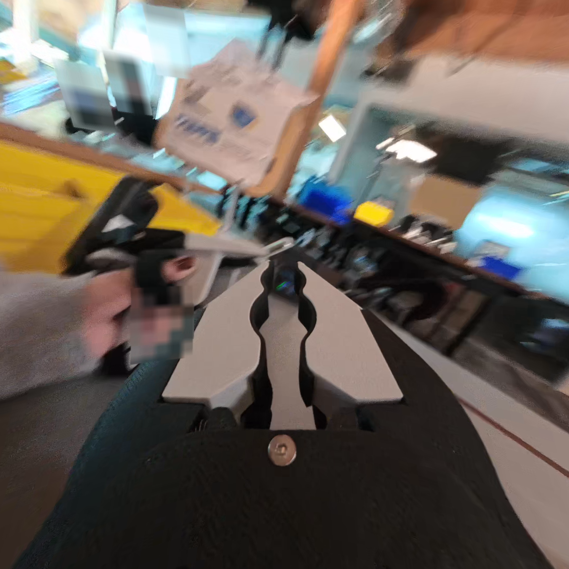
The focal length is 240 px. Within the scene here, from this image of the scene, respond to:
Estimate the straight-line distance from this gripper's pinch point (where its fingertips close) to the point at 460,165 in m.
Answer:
1.608

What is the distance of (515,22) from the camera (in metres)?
2.617

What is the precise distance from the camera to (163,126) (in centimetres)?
61.5

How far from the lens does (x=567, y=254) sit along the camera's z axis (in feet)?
8.877

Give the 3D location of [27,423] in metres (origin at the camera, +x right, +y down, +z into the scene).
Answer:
(-0.170, 0.092, 0.157)

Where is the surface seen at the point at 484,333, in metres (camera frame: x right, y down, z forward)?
(2.688, 0.662, 3.201)

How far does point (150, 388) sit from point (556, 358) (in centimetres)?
441.7

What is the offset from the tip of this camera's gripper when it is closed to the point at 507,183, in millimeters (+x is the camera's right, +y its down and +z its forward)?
(2737, -1227, 2773)

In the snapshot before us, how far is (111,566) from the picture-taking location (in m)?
0.037

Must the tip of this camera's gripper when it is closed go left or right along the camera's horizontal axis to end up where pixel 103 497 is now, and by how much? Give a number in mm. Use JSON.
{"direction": "left", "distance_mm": 33}

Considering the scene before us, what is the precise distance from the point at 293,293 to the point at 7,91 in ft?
2.562

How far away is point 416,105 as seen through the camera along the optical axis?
323.9cm

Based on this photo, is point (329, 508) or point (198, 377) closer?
point (329, 508)

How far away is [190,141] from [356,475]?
0.739 m

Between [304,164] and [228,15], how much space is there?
230.3 cm

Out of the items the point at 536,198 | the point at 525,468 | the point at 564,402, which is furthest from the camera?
the point at 536,198

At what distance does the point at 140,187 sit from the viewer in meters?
0.249

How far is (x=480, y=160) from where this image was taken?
1217 mm

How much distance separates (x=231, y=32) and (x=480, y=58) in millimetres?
3425

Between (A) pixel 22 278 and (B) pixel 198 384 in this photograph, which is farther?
(A) pixel 22 278

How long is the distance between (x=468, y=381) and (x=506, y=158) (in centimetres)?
382.4

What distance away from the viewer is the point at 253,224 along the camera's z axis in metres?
3.513

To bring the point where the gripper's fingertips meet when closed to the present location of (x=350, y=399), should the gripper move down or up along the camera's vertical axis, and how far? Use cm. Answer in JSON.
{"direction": "down", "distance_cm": 4.4}

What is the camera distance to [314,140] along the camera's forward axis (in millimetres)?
4235

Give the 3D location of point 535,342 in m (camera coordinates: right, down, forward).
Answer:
(3.101, 0.721, 2.954)

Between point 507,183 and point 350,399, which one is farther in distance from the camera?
point 507,183

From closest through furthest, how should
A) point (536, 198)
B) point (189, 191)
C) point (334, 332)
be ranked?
1. point (334, 332)
2. point (189, 191)
3. point (536, 198)
